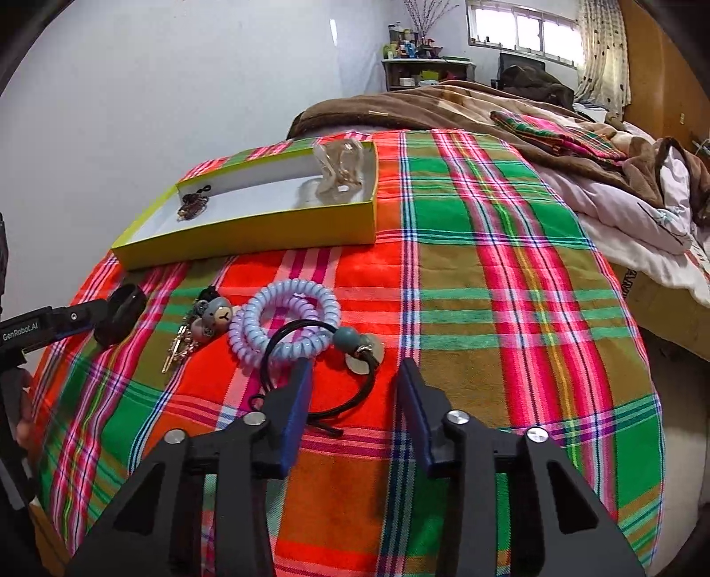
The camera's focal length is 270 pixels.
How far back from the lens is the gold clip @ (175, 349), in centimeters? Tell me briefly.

The depth of the gold clip @ (175, 349) is 14.4 cm.

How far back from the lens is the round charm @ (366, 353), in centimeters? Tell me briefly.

The depth of the round charm @ (366, 353) is 12.7 cm.

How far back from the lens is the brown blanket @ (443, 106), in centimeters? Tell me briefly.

The depth of the brown blanket @ (443, 106) is 55.7 cm.

